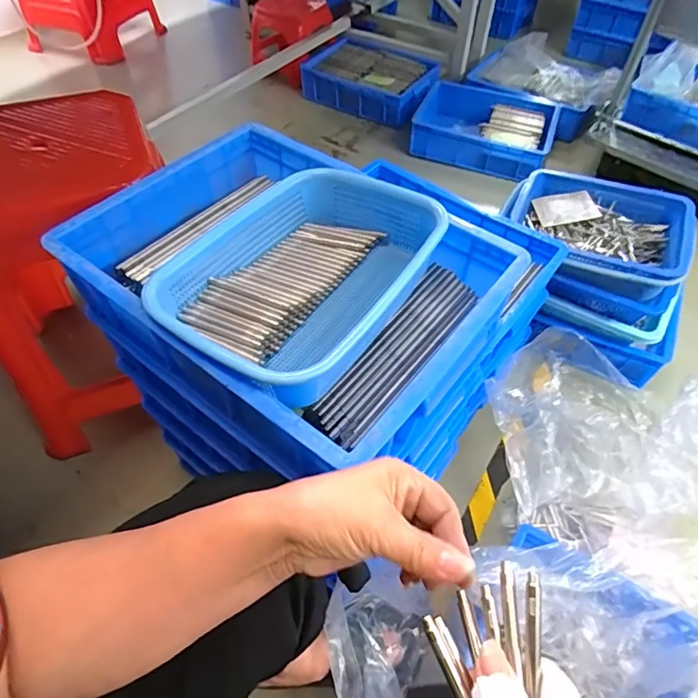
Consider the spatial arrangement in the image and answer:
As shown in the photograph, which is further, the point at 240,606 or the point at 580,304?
the point at 580,304

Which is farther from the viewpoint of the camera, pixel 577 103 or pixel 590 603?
pixel 577 103

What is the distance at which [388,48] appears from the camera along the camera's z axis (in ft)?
6.221

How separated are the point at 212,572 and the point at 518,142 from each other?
1.557 meters

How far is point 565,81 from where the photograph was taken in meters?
1.617

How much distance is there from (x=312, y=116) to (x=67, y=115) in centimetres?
112.9

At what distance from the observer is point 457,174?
60.10 inches

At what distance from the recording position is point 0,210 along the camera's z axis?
593mm

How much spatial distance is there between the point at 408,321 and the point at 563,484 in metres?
0.513

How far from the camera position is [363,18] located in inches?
78.88

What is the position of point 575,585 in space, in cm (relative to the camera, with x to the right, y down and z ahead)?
(23.7, 24.7, 51.2)

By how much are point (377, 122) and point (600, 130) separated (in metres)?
0.704

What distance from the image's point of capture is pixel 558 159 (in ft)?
5.288

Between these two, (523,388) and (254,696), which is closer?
(254,696)

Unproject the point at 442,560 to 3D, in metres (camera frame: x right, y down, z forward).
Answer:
(0.053, 0.121, 0.280)

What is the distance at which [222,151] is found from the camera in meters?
0.622

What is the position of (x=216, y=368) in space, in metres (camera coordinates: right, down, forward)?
(-0.108, 0.016, 0.400)

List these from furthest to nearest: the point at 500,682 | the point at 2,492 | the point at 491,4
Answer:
the point at 491,4 → the point at 2,492 → the point at 500,682

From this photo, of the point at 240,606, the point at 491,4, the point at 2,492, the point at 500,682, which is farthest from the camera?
the point at 491,4

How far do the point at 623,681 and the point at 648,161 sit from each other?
1281 millimetres

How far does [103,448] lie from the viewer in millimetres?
909

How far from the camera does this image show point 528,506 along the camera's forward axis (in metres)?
0.815

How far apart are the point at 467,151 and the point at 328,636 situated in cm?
133.6
